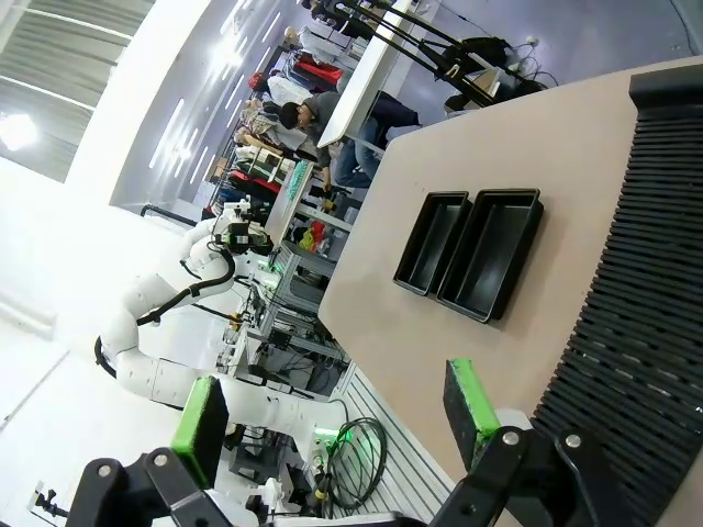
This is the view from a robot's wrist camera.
Measured in 3D, the distance from the surface at (149, 77) to the surface at (137, 31) is 0.58 meters.
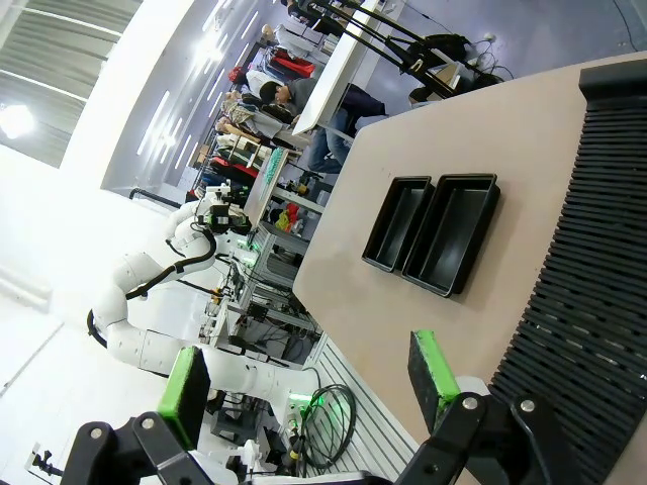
Measured in 3D, the distance from the surface at (40, 385) to the surface at (176, 35) is 4.11 meters.
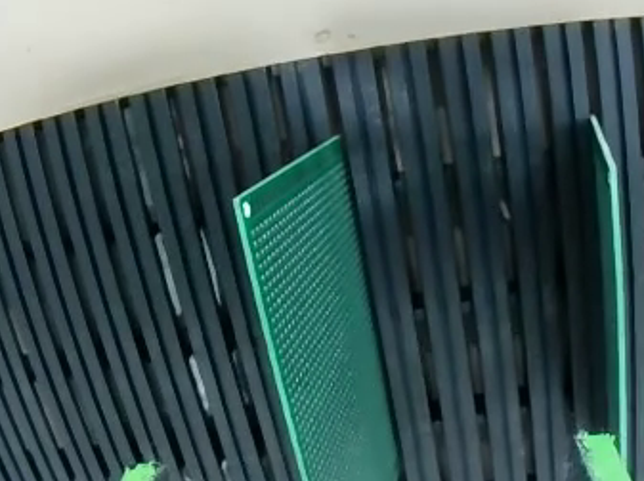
Measured in 3D, the distance from the surface at (224, 191) to the surface at (268, 254) is 0.07 meters.
